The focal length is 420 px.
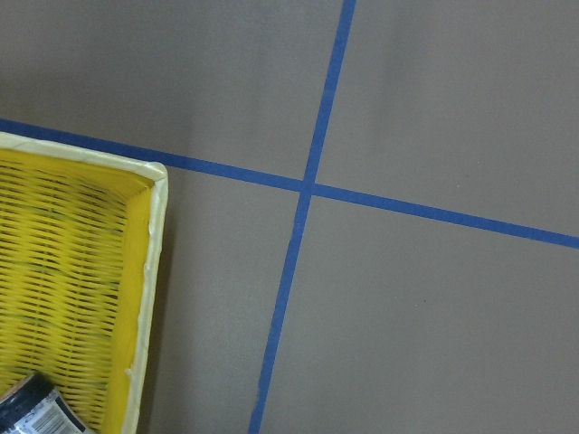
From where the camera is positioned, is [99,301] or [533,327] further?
[533,327]

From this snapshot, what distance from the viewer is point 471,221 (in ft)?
1.22

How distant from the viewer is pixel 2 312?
335 millimetres

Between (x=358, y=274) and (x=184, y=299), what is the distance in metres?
0.15

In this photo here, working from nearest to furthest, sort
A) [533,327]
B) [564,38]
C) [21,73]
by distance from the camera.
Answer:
1. [21,73]
2. [564,38]
3. [533,327]

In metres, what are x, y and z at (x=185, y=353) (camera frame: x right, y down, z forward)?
(-0.091, 0.120, 0.364)

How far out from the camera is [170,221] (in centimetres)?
34.7

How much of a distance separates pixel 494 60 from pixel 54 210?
38.2 cm

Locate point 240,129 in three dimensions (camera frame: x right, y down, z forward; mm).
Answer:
(-41, -70, 342)

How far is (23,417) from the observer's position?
12.09 inches

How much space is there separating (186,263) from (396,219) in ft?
0.61

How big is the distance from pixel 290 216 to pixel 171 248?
104mm

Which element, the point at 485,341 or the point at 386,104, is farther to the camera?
the point at 485,341

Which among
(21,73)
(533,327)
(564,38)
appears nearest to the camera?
(21,73)

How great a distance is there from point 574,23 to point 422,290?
0.26 metres

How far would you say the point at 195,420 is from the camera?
375 mm

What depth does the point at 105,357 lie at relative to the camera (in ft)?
1.14

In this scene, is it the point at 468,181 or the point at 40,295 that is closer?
the point at 40,295

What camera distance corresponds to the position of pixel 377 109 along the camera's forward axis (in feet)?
1.15

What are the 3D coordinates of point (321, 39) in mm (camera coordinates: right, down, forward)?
(26, -143, 337)

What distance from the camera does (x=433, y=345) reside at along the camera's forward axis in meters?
0.39

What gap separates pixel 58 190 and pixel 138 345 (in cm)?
14.1

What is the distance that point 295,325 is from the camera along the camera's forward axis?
0.37 metres
